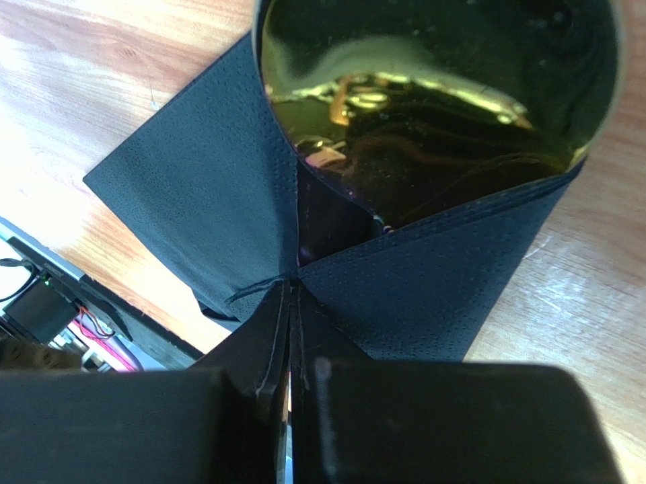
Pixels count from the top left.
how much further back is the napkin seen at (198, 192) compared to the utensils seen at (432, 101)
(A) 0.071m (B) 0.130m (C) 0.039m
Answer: A
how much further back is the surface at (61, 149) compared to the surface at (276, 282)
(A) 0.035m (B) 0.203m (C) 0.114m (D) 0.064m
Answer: A
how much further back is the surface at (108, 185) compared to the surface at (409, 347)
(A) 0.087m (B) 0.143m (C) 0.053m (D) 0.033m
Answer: C
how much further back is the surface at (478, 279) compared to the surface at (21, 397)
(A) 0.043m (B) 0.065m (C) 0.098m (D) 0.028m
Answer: B
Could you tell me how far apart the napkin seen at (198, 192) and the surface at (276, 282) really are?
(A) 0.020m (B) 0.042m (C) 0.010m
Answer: B
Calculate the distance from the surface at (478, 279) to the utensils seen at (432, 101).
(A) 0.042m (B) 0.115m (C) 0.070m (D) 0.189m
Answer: A
